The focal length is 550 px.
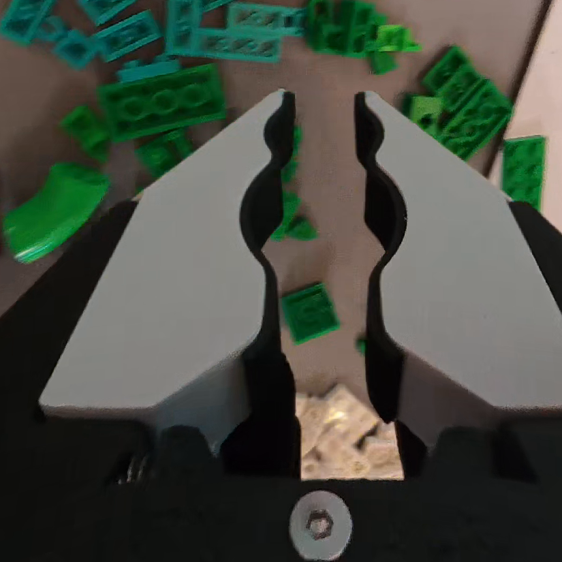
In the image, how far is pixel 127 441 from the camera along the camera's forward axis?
0.069 m

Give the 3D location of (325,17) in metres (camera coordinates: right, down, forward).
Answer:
(0.013, -0.077, 0.147)

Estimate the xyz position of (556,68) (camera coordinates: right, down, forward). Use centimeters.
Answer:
(9.5, -7.3, 17.0)

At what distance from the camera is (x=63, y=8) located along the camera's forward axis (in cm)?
13.8

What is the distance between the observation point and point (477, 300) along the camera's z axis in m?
0.078

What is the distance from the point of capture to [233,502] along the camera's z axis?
0.059 meters

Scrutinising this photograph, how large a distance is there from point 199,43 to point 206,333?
0.099 meters

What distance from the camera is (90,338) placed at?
0.257ft

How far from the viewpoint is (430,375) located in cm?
7.1

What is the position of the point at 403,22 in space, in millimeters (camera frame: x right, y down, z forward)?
(39, -81, 156)

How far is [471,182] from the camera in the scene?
96mm

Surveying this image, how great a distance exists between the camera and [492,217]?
0.089 metres

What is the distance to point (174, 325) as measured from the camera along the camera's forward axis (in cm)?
7.9
